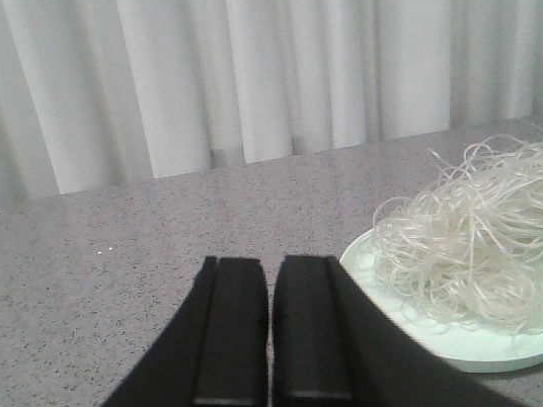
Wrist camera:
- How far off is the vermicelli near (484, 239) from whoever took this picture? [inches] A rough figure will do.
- approx. 14in
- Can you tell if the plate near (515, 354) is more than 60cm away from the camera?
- no
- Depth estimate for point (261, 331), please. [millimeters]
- approx. 89mm
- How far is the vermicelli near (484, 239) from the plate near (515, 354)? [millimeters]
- approx. 79mm
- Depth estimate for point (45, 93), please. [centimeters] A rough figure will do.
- approx. 65cm
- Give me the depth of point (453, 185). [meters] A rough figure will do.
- approx. 0.40m
